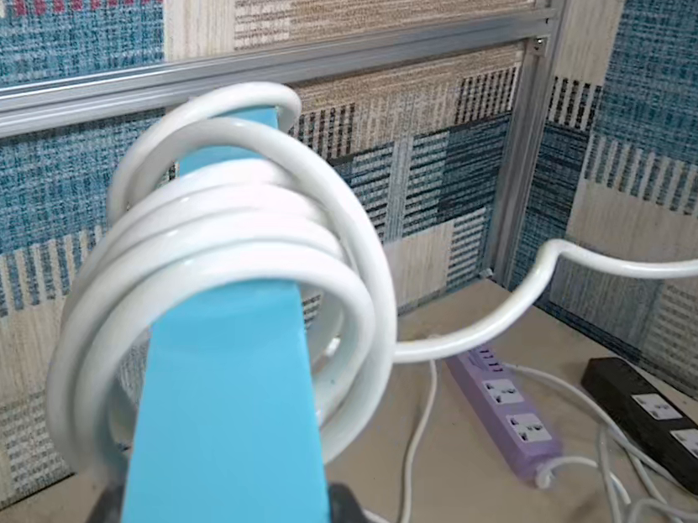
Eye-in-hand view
How far into the scene is the surface at (231, 489), counting from the camera (millimetres)? Its depth is about 86 millimetres.
Of the back wall at (60, 7) and the blue power strip at (224, 397), which one is farther from the camera? The back wall.
please estimate depth for the surface at (40, 494)
(Unit: millimetres) Somewhere near 545 millimetres.
Given the surface at (307, 408) and the surface at (379, 271), return the one farther from the camera. That's the surface at (379, 271).
How much farther than the surface at (242, 403) is the surface at (666, 468) from the camera (millimetres)? The surface at (666, 468) sits 597 millimetres further back.
